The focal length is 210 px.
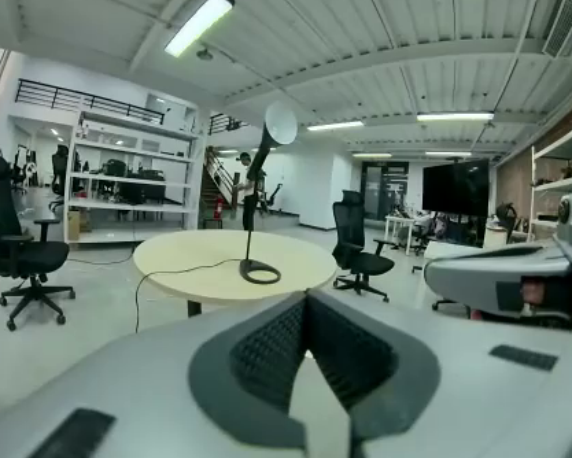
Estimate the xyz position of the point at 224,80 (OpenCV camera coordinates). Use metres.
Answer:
(-1.180, -2.598, 3.052)

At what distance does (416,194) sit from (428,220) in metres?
0.803

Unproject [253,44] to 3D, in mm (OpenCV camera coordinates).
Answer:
(-498, -2352, 2027)

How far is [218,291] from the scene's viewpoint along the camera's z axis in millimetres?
687

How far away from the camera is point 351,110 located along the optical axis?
148.42 inches

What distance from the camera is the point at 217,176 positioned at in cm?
685.2

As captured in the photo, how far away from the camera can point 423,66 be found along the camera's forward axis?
1844mm

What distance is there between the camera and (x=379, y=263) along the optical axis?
81.76 inches

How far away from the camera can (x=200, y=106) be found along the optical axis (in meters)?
3.576

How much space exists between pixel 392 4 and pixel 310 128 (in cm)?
299.6

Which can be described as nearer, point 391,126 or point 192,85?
point 192,85

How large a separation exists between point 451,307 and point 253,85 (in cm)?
452.3

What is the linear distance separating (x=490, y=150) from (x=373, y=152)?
10.028 ft

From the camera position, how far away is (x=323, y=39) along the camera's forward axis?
5.772 feet

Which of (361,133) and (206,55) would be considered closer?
(206,55)

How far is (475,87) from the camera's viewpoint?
1.870 m

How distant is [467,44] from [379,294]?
298.8 centimetres

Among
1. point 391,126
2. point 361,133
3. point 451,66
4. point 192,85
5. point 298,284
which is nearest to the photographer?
point 298,284

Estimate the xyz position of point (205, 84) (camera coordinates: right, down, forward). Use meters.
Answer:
(-1.632, -2.680, 3.245)

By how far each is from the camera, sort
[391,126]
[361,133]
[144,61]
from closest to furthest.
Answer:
1. [144,61]
2. [391,126]
3. [361,133]

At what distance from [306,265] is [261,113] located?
4.697 metres

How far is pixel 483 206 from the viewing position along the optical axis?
6.153 feet

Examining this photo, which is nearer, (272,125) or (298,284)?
(272,125)
